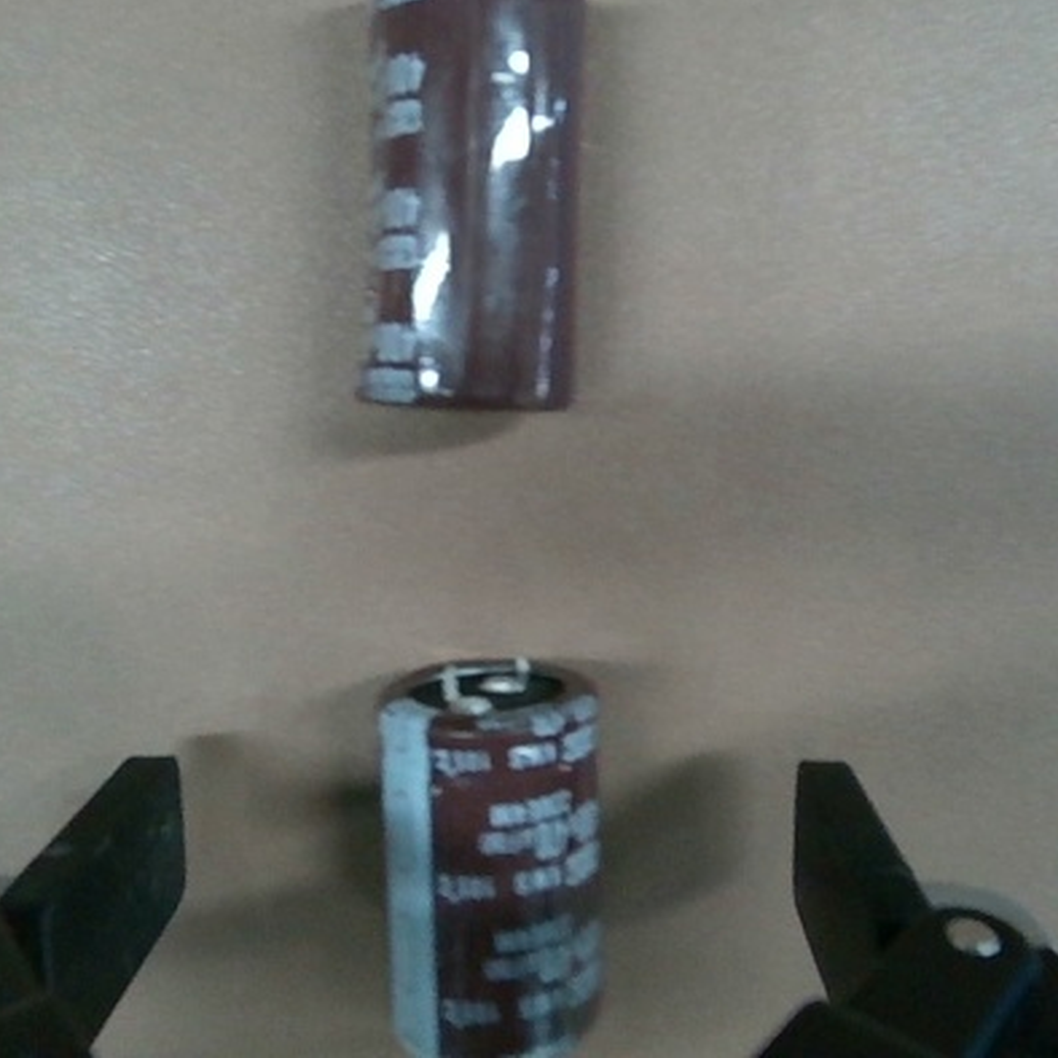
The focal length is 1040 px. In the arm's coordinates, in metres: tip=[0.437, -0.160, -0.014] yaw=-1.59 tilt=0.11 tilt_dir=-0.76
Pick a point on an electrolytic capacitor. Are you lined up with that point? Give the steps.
Electrolytic capacitor: at (492, 871)
Spot straight below the gripper: (488, 818)
Gap right in the picture ≈ 0.001 m
Gap up in the picture ≈ 0.007 m (as if seen from straight overhead; perspective puts the point's pixel below the landing spot)
Picture right, in the arm's axes = (cos(yaw), sin(yaw)) = (cos(-1.59), sin(-1.59)) = (-0.019, -1.000)
Picture up, in the arm's axes = (-sin(yaw), cos(yaw)) = (1.000, -0.019)
Move = gap right * picture right + gap up * picture up = 0.001 * (-0.019, -1.000) + 0.007 * (1.000, -0.019) = (0.007, -0.001) m
New position = tip + move = (0.437, -0.160) + (0.007, -0.001) = (0.444, -0.161) m
Distance to move = sqrt(0.007^2 + (-0.001)^2) = 0.007 m
Lined up (within 0.02 m)? 0.007 < 0.02, so yes
